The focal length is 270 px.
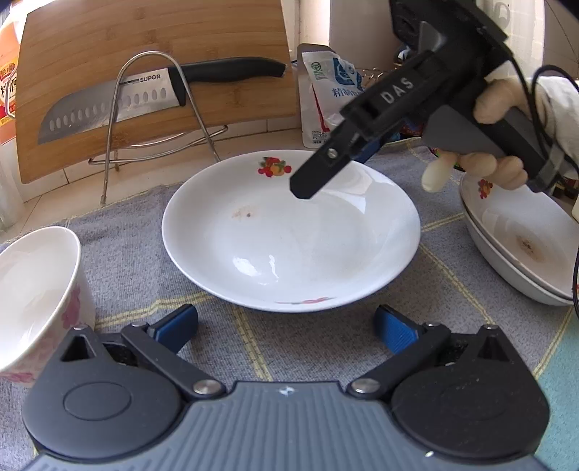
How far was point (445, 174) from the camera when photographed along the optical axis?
0.557 ft

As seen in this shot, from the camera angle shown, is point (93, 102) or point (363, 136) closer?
point (363, 136)

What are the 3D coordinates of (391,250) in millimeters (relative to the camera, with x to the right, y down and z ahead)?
(70, 6, 169)

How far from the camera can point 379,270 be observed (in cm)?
15.9

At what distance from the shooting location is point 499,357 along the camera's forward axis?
2.40 inches

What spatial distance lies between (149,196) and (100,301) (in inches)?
5.28

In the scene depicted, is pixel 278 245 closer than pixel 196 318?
No

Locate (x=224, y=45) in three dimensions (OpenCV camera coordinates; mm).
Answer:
(-70, -226, 245)

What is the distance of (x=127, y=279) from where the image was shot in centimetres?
17.1

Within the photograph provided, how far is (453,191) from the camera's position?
0.272m

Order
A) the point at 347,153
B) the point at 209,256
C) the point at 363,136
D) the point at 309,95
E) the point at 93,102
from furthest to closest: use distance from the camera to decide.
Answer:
the point at 309,95, the point at 93,102, the point at 209,256, the point at 347,153, the point at 363,136

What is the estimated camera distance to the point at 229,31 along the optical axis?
0.241 meters

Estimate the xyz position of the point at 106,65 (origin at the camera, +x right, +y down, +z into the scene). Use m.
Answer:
(-0.199, -0.195, 0.199)

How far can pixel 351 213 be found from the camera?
0.219 meters

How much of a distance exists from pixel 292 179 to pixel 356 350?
10.9cm

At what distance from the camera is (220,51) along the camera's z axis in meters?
0.246

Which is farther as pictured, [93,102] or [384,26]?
[384,26]

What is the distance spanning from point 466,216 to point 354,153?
0.124 m

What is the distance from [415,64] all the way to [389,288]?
0.453 feet

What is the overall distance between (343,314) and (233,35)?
0.316 meters

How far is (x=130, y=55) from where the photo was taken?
0.207 metres

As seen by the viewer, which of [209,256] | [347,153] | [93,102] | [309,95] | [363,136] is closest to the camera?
[363,136]

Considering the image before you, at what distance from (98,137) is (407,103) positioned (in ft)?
0.944
